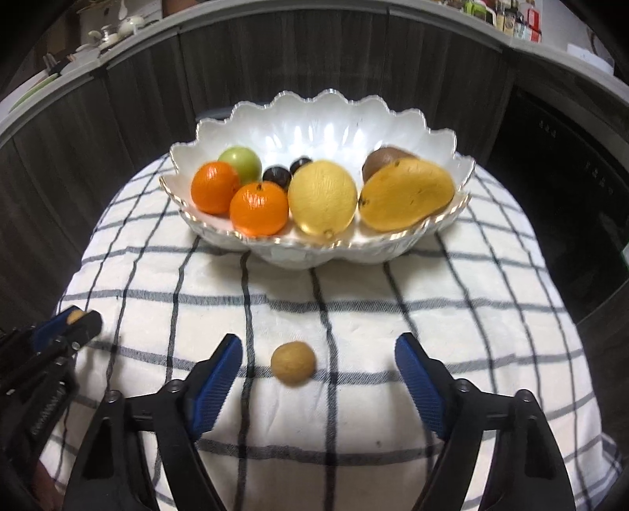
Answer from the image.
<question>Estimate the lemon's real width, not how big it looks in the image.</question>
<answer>5.3 cm</answer>
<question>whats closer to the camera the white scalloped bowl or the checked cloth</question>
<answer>the white scalloped bowl</answer>
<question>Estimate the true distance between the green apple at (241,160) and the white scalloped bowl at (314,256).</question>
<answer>13.5 cm</answer>
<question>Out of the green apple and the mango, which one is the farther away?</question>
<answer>the green apple</answer>
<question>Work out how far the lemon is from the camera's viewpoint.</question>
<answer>16.3 cm</answer>
